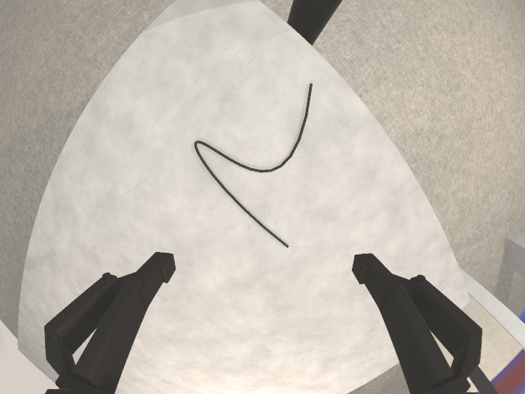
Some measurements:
Input: Which direction and how far sideways to align the fingertips with the point at <172, 137>?
a: left: 5.9 inches b: right: 5.9 inches
Output: a: left: 5.9 inches
Input: What's the distance from the claw tips to the point at <125, 223>?
a: 8.1 inches b: 2.4 inches c: 4.4 inches d: 14.9 inches
Output: d: 14.9 inches
Input: Say whether the point at <125, 69> is left of the gripper.
a: Yes b: No
Output: a: Yes
